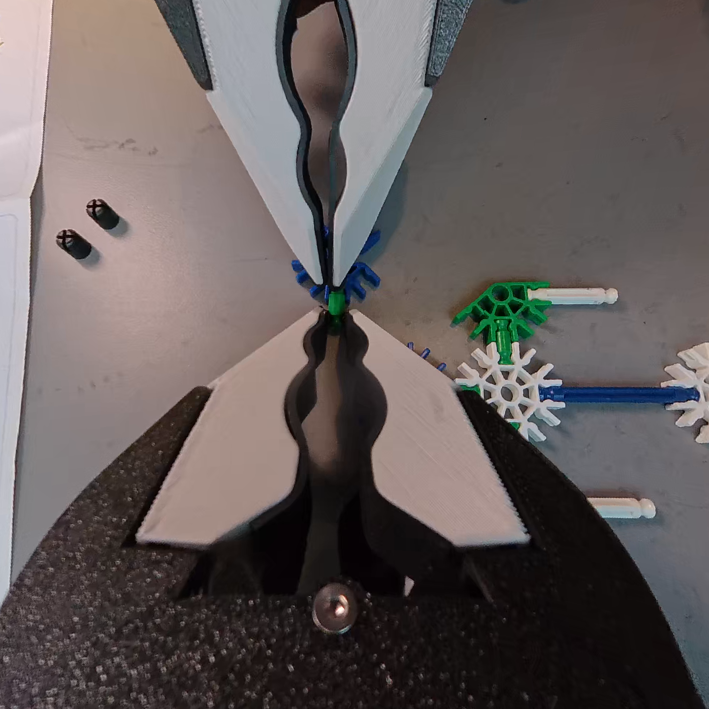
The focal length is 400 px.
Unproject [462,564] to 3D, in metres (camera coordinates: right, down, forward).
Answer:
(0.017, 0.033, 0.062)

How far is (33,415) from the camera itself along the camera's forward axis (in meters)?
0.145

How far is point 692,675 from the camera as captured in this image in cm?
12.5

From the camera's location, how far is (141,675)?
0.045 m

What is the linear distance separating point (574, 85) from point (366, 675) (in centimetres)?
23.3

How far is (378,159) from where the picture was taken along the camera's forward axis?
0.379 ft

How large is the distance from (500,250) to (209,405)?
0.130 metres

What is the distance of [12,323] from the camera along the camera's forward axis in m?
0.154

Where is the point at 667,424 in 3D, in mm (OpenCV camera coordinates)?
(112, 25, 146)

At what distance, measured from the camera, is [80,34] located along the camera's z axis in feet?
0.629

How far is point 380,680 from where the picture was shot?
0.045 meters

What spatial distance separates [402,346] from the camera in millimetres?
114

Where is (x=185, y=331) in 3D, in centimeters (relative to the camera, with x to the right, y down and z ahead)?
(-6.7, -0.9, 15.4)

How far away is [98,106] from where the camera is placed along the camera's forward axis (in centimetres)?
18.1

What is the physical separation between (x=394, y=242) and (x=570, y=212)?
74 millimetres

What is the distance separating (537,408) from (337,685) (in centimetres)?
11.9

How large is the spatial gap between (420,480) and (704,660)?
0.131 m

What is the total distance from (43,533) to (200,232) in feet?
0.412
